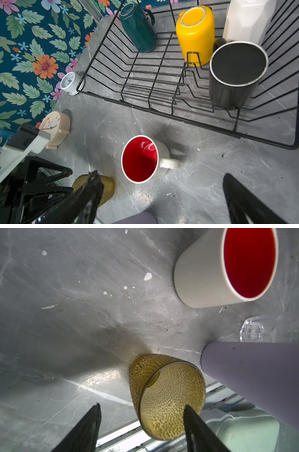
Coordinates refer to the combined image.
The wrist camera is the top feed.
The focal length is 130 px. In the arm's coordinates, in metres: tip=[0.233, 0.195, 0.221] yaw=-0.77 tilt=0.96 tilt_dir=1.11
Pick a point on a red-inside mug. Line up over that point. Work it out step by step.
Red-inside mug: at (139, 158)
Where the gripper would land: (199, 173)
Error right in the image ≈ -0.135 m
Error up in the image ≈ 0.030 m
Image right, in the arm's axes = (cos(yaw), sin(yaw)) = (cos(-0.77), sin(-0.77)) = (0.718, -0.696)
Image up, in the arm's axes = (-sin(yaw), cos(yaw)) = (0.696, 0.718)
Move = error right · image right + error up · image up = -0.135 · (0.718, -0.696) + 0.030 · (0.696, 0.718) = (-0.076, 0.115) m
Goal = tip + move = (0.233, 0.195) + (-0.076, 0.115) = (0.157, 0.310) m
Distance to move = √((-0.076)² + 0.115²) = 0.138 m
Lined up to begin with (within 0.02 m)? 0.138 ≥ 0.02, so no
